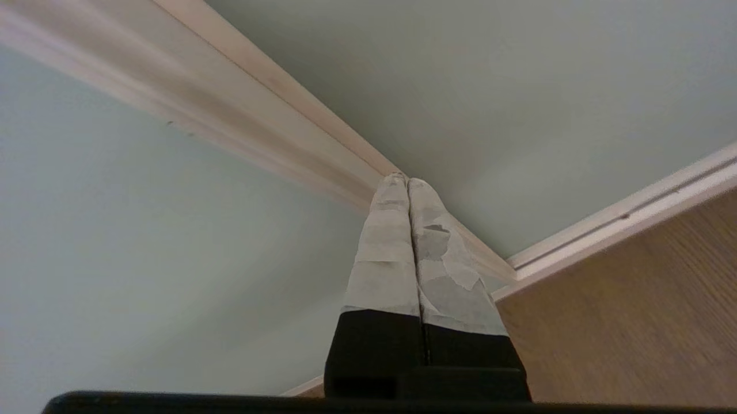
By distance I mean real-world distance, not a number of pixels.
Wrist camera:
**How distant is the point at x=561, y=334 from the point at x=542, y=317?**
44 mm

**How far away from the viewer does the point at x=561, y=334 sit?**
710 mm

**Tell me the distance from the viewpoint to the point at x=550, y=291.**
739 mm

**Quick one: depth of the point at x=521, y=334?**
736 mm

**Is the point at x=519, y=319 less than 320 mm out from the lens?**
No

